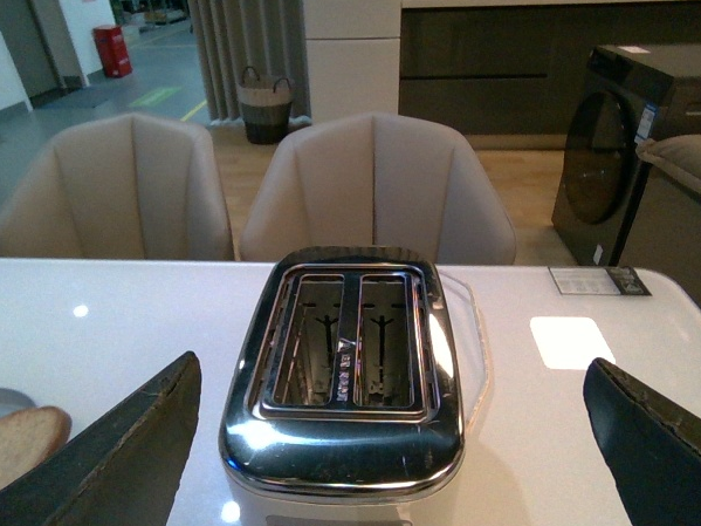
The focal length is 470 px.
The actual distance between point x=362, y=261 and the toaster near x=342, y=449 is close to 188 mm.
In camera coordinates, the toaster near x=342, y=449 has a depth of 264 mm.
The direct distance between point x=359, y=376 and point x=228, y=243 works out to 634 mm.
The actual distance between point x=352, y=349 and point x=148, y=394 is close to 252 mm.
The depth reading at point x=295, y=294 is 393 mm.
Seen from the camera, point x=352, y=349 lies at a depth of 329 mm.
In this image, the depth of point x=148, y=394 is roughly 84 mm.
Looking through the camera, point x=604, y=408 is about 92 mm away.
